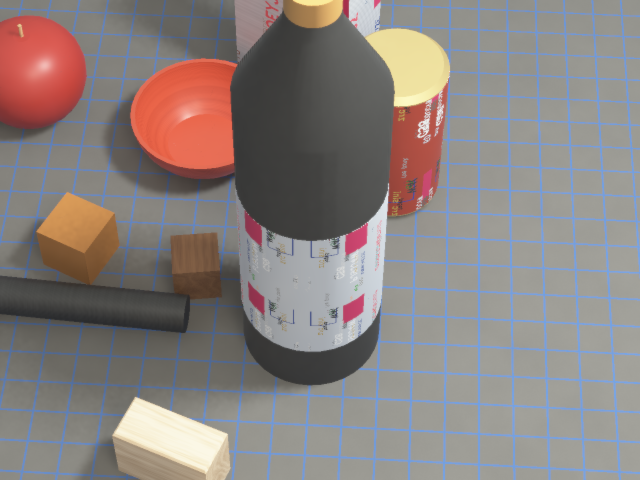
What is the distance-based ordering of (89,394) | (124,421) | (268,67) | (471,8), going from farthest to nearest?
(471,8)
(89,394)
(124,421)
(268,67)

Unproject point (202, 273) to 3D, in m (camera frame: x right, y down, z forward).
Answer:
(-0.075, 0.021, 1.057)

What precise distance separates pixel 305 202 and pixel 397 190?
0.700 ft

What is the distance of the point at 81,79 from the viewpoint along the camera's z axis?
3.729 feet

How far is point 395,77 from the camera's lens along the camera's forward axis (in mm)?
1032

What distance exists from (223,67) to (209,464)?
1.049ft

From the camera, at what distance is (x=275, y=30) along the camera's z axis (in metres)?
0.84

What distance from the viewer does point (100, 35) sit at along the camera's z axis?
1217 millimetres

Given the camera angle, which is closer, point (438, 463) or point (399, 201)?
point (438, 463)

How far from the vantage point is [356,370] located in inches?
41.25

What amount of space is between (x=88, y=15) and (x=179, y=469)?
16.19 inches

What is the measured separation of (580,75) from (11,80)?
40.7cm

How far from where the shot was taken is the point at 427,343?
1.06 meters

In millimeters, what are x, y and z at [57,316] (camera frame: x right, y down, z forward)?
(-168, 49, 1054)

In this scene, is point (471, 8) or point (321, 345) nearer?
point (321, 345)

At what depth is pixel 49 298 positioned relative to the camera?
1.05m

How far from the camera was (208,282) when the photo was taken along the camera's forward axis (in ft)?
3.50
